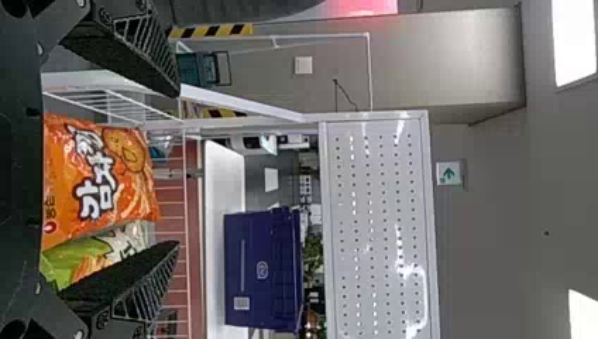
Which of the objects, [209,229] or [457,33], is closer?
[209,229]

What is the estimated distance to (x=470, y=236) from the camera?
2.91 meters

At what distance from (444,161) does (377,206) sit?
2.88 m

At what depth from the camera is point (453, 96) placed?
7.013ft

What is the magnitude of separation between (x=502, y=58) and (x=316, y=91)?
1316 mm

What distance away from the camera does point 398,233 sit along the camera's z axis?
0.54 meters

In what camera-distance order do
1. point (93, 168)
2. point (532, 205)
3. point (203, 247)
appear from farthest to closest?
point (532, 205)
point (203, 247)
point (93, 168)

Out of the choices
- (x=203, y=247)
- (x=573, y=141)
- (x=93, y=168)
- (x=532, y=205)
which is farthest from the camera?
(x=532, y=205)

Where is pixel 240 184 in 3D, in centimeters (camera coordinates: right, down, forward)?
(-32.4, 8.9, 169.2)

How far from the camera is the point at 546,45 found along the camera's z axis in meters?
1.90

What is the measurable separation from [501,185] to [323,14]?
6.317ft

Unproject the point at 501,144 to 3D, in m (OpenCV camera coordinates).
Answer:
(1.609, -0.187, 2.410)

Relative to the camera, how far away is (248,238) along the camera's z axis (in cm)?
138.9

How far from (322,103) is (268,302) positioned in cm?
141.6

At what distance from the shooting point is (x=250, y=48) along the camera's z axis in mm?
2301

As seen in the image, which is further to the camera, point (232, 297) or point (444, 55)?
point (444, 55)

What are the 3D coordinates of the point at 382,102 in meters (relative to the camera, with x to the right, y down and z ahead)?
(0.601, -0.472, 2.189)

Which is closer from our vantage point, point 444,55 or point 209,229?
point 209,229

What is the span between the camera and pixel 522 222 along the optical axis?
2.18m

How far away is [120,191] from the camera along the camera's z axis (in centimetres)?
40.3

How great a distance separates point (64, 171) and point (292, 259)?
43.86 inches

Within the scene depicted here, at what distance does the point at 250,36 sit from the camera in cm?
228.2

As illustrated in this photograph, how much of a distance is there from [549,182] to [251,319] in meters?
1.96
